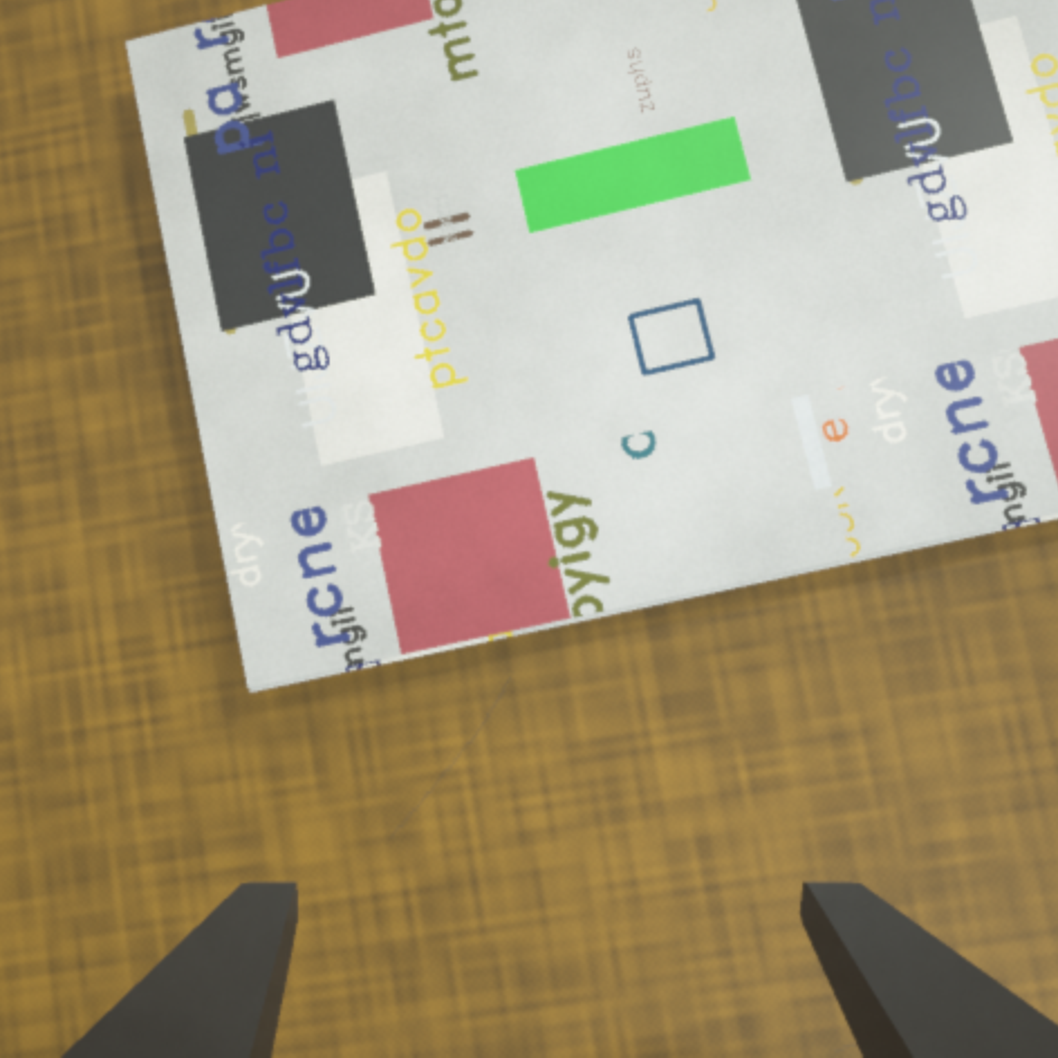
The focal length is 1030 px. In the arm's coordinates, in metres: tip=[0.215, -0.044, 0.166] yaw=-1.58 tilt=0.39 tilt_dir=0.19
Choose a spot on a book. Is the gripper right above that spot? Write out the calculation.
Book: at (682, 290)
Spot straight below the gripper: (540, 752)
Gap right in the picture ≈ 0.031 m
Gap up in the picture ≈ 0.095 m
Picture right, in the arm's axes = (cos(yaw), sin(yaw)) = (cos(-1.58), sin(-1.58)) = (-0.009, -1.000)
Picture up, in the arm's axes = (-sin(yaw), cos(yaw)) = (1.000, -0.009)
Move = gap right × picture right + gap up × picture up = 0.031 × (-0.009, -1.000) + 0.095 × (1.000, -0.009) = (0.095, -0.032) m
Target = tip + move = (0.215, -0.044) + (0.095, -0.032) = (0.310, -0.076) m
Distance to move = √(0.095² + (-0.032)²) = 0.100 m
Lined up (within 0.02 m)? 0.100 ≥ 0.02, so no
